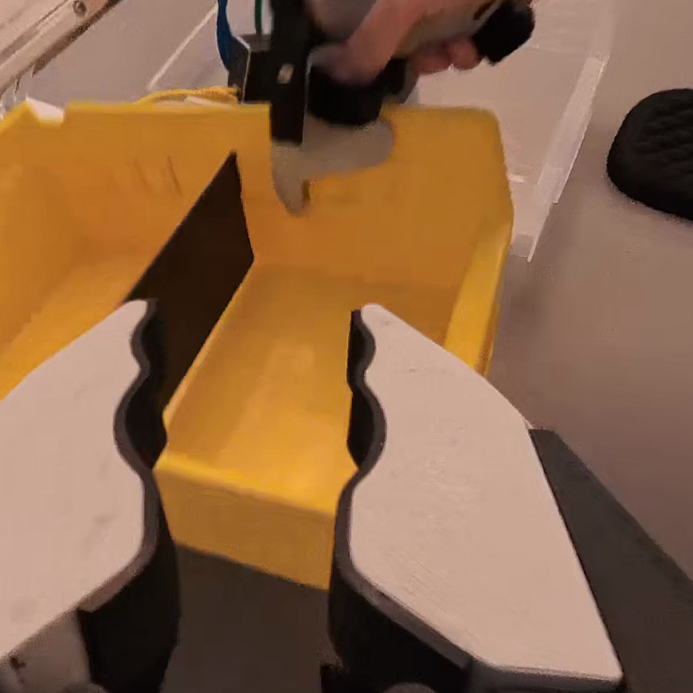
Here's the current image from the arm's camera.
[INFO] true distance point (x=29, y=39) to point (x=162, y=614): 48.3 centimetres
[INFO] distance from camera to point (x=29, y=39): 43.2 centimetres
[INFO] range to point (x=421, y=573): 7.4 centimetres
